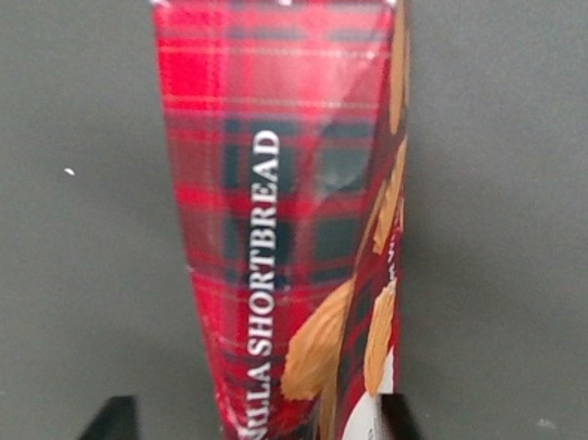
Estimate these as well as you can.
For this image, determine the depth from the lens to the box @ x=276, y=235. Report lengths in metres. 0.109 meters.
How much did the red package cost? Can't tell from the photo.
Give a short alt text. Red tartan vanilla shortbread packet on grey surface
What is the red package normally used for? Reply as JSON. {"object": "red package", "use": "holding shortbread biscuits"}
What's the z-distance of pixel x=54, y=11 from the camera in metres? 0.209 meters.
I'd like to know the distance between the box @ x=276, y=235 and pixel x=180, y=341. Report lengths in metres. 0.151 meters.
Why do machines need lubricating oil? Oil reduces friction and wear between moving parts.
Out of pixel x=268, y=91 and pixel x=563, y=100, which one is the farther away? Pixel x=563, y=100.
